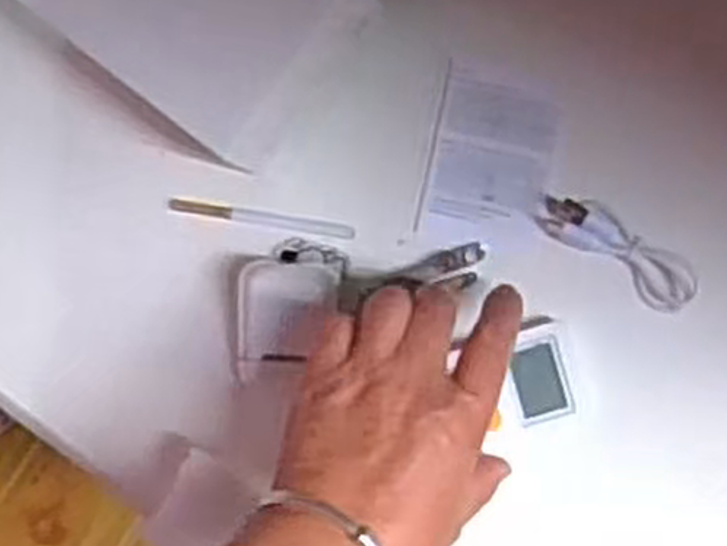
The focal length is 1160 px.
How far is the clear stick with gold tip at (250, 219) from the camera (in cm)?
54.1
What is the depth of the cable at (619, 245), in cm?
51.1
